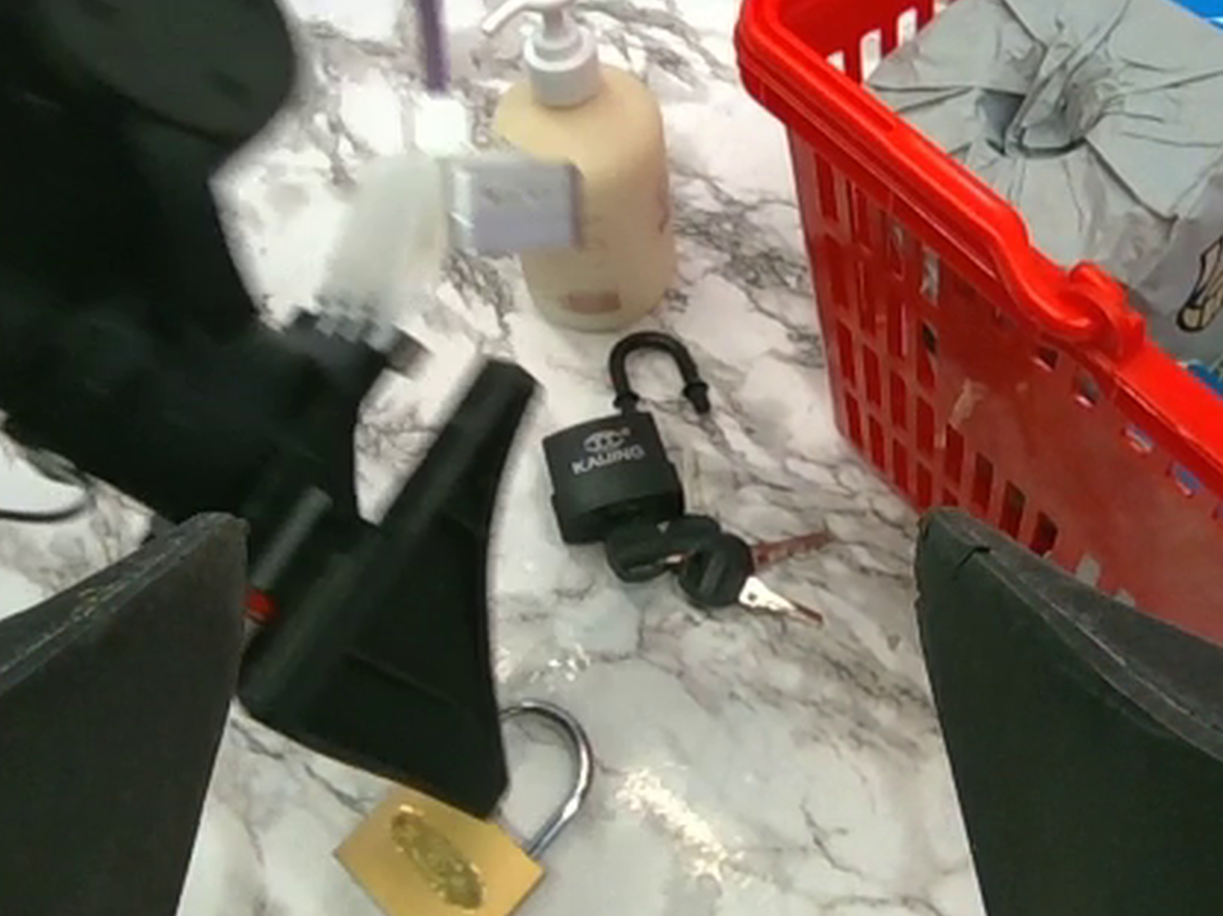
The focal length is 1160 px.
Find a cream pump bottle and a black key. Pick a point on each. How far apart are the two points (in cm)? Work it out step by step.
Cream pump bottle: pixel (587, 113), depth: about 48.6 cm
Black key: pixel (638, 552), depth: about 49.4 cm
Difference in the image plane: about 18.6 cm
Depth difference = 49.4 - 48.6 = 0.8 cm
Total distance = sqrt(difference in the image plane^2 + depth difference^2) = sqrt(18.6^2 + 0.8^2) = 18.6 cm
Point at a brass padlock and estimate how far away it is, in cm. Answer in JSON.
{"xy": [443, 870], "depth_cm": 43.3}
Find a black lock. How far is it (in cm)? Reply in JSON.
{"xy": [611, 472], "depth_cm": 50.8}
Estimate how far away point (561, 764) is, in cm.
46.7
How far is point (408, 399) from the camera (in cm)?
57.3
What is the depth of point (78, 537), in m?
0.548
